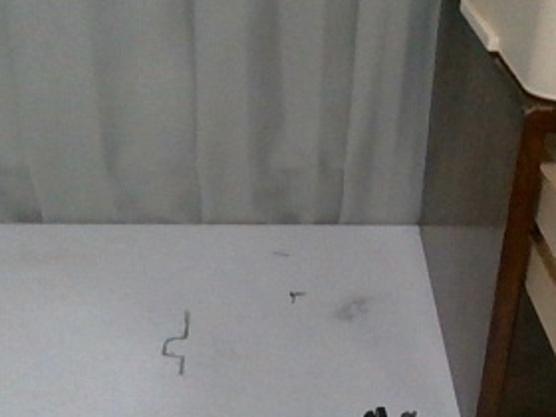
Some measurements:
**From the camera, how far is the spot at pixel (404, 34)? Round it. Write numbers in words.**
fifty-nine centimetres

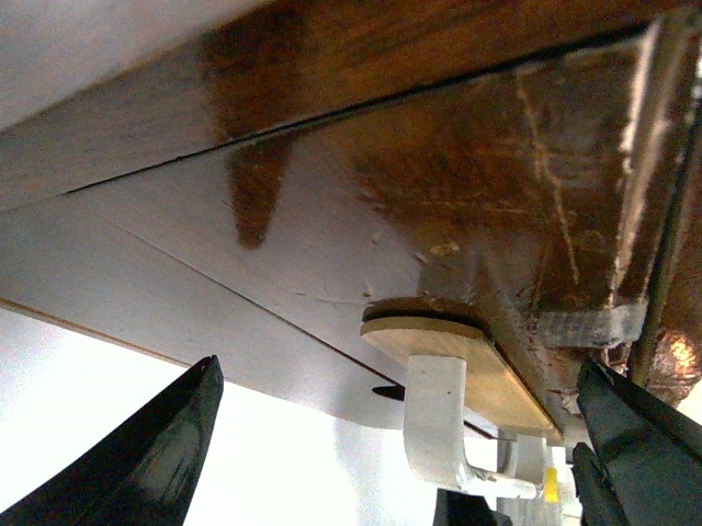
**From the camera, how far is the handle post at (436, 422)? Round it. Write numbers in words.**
ten centimetres

